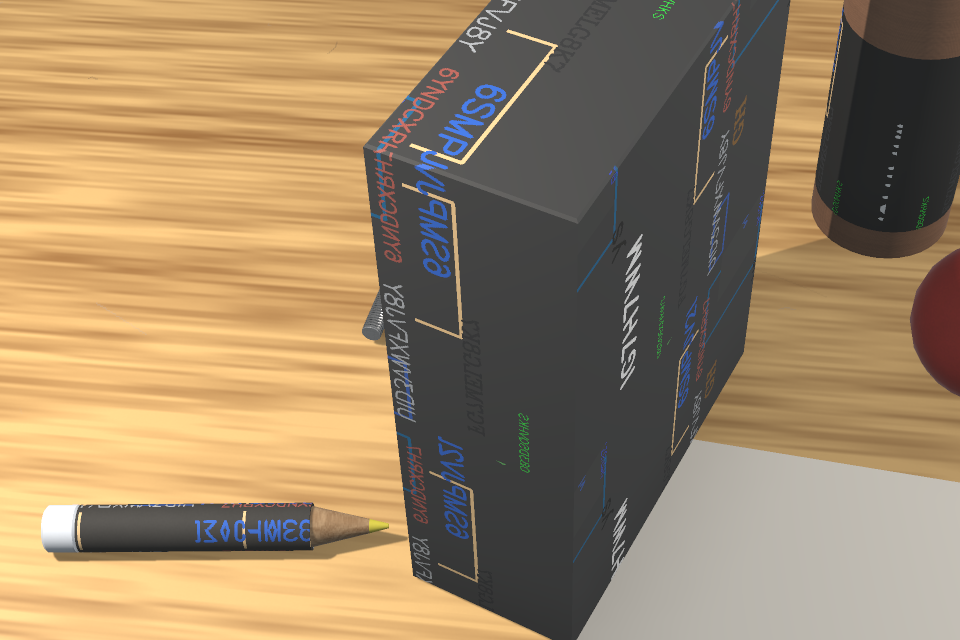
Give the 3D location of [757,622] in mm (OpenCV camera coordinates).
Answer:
(93, 102, 547)

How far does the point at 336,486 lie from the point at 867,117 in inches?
9.50

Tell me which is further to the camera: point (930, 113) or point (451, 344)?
point (930, 113)

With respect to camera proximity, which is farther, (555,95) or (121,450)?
(121,450)

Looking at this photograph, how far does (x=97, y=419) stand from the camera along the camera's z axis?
616 mm

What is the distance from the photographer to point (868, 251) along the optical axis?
0.657m

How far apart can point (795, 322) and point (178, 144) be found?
0.923ft

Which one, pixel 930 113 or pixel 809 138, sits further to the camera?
pixel 809 138

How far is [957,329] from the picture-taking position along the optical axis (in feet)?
1.885

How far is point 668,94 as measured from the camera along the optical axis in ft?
1.390

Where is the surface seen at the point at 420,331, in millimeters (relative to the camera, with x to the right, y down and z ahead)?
(-17, 3, 459)

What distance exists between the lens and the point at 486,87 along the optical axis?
427mm

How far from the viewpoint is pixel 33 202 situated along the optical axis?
0.697 meters

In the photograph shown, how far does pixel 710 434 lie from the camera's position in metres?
0.602

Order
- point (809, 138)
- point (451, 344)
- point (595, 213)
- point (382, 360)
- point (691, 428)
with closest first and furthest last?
point (595, 213) < point (451, 344) < point (691, 428) < point (382, 360) < point (809, 138)

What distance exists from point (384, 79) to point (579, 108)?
33.6 cm

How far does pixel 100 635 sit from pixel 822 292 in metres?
0.306

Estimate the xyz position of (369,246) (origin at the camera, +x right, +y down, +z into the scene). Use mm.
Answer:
(-46, -30, 673)

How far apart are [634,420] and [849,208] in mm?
185

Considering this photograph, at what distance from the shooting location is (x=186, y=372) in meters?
0.630

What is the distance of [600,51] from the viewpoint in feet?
1.430

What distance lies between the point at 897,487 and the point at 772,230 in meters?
0.135

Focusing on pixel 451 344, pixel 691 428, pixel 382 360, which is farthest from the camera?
pixel 382 360
